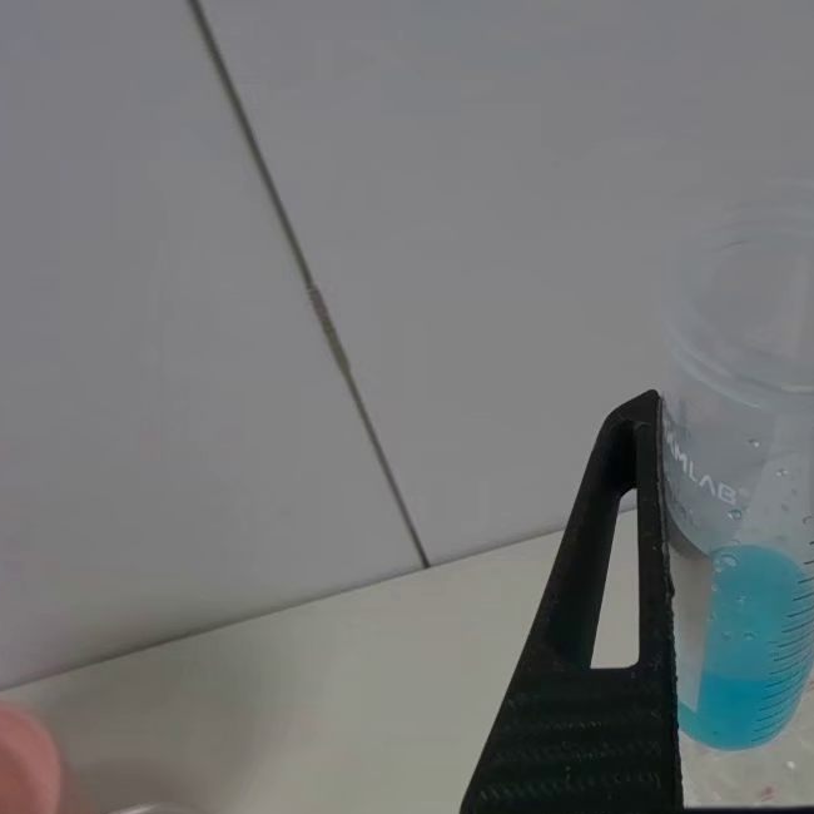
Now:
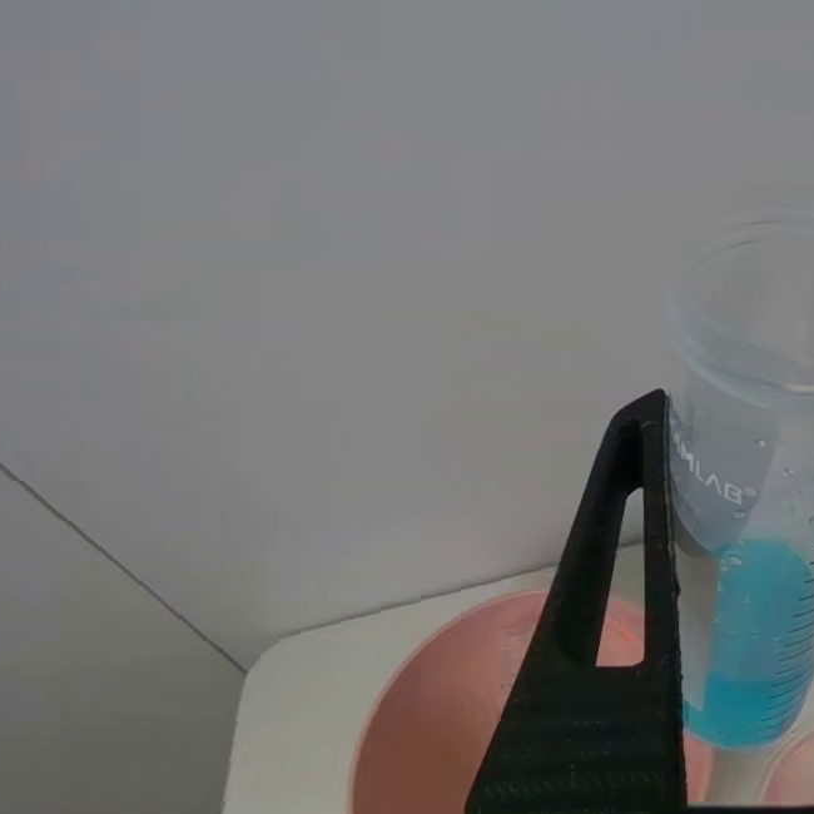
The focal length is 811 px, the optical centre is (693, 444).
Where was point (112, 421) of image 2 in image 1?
out of view
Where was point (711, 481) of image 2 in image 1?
moved
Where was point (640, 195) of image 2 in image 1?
out of view
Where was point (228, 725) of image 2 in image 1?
out of view
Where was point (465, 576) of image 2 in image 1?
out of view
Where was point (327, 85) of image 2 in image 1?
out of view
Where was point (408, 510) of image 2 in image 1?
out of view
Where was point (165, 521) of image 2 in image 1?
out of view
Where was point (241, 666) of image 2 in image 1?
out of view
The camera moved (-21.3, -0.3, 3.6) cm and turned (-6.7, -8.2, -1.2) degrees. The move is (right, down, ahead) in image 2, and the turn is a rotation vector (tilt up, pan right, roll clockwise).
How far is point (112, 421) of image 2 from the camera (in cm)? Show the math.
Match in image 1: out of view, so can't triangulate
Depth by eye ≈ 33.2 cm
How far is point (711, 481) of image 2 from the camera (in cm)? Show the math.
Match in image 1: it moved, so can't triangulate
Depth by eye ≈ 10.7 cm
